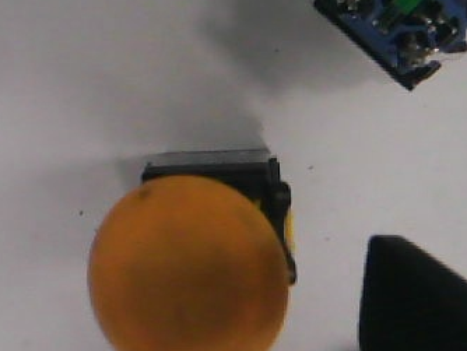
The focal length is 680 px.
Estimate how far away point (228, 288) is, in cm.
12.8
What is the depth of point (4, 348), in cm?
22.0
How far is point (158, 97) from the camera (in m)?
0.207
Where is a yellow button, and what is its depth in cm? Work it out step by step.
Pixel: (188, 260)
Edge pixels: (90, 281), (287, 281)
Size in pixels = 287 - 90 = 197 px
Physical size: about 3.9 cm
Distance from the camera = focal length * physical size / size in pixels = 680 * 3.9 / 197 = 13.5 cm
